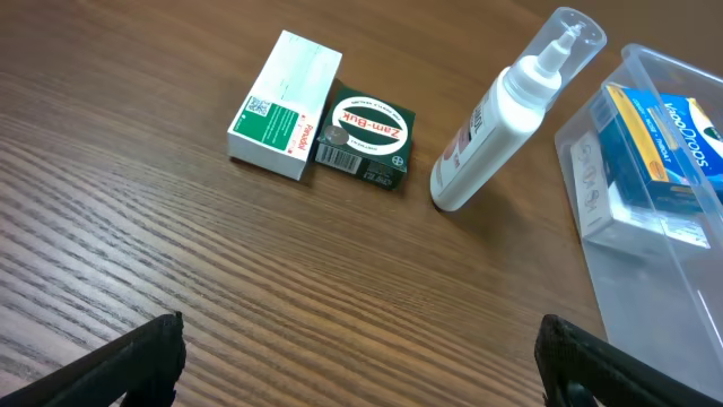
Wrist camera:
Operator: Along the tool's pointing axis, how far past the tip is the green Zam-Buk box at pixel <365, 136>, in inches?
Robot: 7.1
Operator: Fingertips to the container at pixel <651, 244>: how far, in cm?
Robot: 24.3
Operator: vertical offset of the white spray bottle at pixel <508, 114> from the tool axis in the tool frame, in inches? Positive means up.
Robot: 1.1
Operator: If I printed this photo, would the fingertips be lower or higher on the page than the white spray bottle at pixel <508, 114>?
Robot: lower
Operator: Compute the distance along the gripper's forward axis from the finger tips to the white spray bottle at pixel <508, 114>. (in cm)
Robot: 13.0
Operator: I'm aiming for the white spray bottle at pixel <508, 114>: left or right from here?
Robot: right
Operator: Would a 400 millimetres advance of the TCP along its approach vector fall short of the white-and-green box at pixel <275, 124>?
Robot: no
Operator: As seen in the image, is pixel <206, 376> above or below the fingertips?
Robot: below
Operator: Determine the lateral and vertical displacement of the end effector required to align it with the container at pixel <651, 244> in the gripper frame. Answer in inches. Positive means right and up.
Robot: (7.6, -2.3)
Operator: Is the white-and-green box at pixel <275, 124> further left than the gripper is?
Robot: yes
